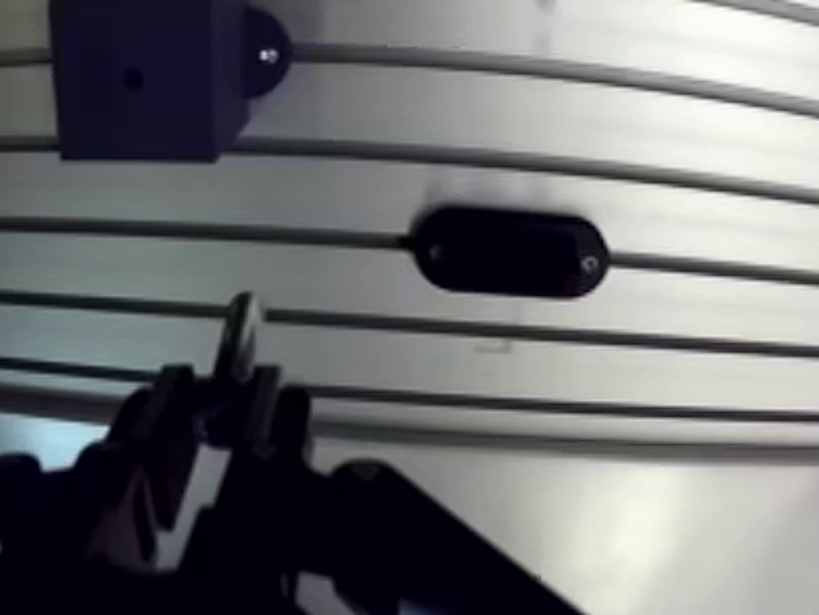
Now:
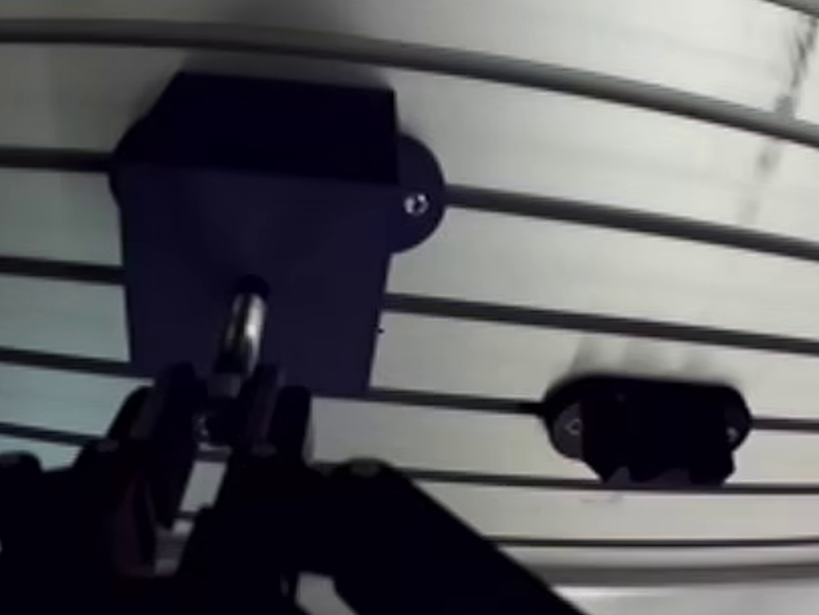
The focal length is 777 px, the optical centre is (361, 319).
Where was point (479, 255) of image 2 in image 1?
[327, 100]
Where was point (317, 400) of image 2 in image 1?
[229, 243]
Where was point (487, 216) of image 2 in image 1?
[329, 67]
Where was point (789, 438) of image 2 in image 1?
[661, 278]
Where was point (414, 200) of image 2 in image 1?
[267, 54]
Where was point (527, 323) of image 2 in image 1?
[380, 159]
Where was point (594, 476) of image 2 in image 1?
[476, 317]
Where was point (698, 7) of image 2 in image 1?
out of view
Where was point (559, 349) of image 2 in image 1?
[414, 183]
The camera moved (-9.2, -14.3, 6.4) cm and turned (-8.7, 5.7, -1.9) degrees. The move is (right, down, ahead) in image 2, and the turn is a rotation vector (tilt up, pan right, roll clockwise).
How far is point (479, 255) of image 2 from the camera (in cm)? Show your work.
Match in image 1: (327, 100)
Lens distortion: small
Without the rotation = (327, 100) rotated by (8.7, -5.7, 1.9) degrees = (254, -39)
Parallax in y = -39 - 255 = -294 px
Pixels from centre = -39 - 319 = -358 px
Depth = (focal length × move down - pixels from centre × move ahead) / parallax = (777 × (-14.3) - (-358) × 6.4) / (-294) = (-11111.1 - (-2291.2)) / (-294) = -8819.9 / (-294) = 30.0 cm
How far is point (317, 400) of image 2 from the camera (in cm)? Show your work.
Match in image 1: (229, 243)
Lens distortion: small
Without the rotation = (229, 243) rotated by (8.7, -5.7, 1.9) degrees = (148, 112)
Parallax in y = 112 - 400 = -288 px
Pixels from centre = 112 - 319 = -207 px
Depth = (focal length × move down - pixels from centre × move ahead) / parallax = (777 × (-14.3) - (-207) × 6.4) / (-288) = (-11111.1 - (-1324.8)) / (-288) = -9786.3 / (-288) = 34.0 cm
